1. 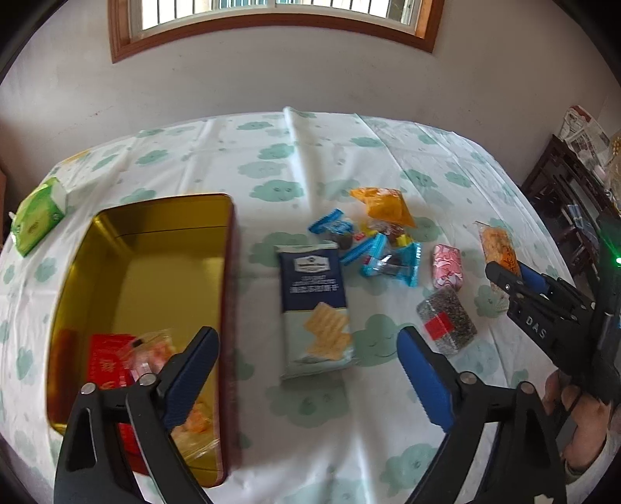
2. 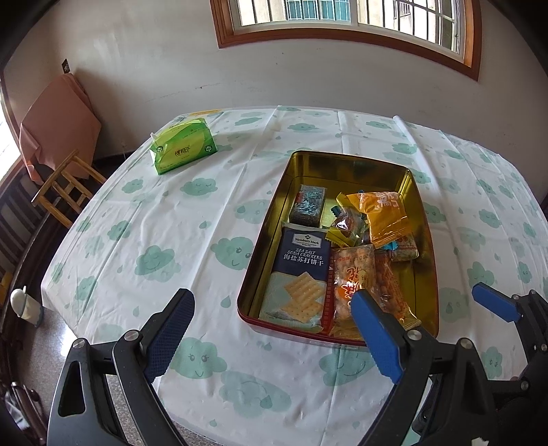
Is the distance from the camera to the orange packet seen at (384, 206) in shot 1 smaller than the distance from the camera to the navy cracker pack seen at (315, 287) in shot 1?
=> Nope
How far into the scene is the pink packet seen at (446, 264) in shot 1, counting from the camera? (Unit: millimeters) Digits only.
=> 215
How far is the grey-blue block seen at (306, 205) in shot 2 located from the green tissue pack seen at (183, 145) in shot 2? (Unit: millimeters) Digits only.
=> 280
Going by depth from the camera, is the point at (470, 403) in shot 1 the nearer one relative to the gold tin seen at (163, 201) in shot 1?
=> Yep
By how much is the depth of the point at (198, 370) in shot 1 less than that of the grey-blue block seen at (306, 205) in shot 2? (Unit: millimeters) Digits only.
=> 161
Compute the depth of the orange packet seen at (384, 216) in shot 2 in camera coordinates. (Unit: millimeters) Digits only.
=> 192
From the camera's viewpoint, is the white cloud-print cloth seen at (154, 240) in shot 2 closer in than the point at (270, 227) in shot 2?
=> Nope
